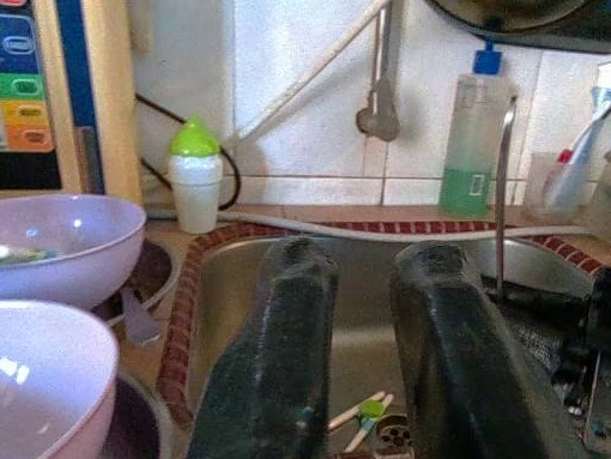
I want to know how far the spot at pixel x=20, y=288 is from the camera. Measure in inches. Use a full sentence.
The range from the camera to the spot at pixel x=20, y=288 is 11.1 in.
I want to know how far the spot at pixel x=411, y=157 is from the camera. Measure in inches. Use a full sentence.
The range from the camera to the spot at pixel x=411, y=157 is 24.8 in.
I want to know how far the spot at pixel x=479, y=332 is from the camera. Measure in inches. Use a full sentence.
The range from the camera to the spot at pixel x=479, y=332 is 2.6 in.
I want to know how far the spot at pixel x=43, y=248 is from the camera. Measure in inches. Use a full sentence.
The range from the camera to the spot at pixel x=43, y=248 is 14.7 in.
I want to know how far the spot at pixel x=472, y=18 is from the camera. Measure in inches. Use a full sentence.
The range from the camera to the spot at pixel x=472, y=18 is 21.7 in.
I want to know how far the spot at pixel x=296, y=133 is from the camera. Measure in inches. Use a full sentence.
The range from the camera to the spot at pixel x=296, y=133 is 23.4 in.
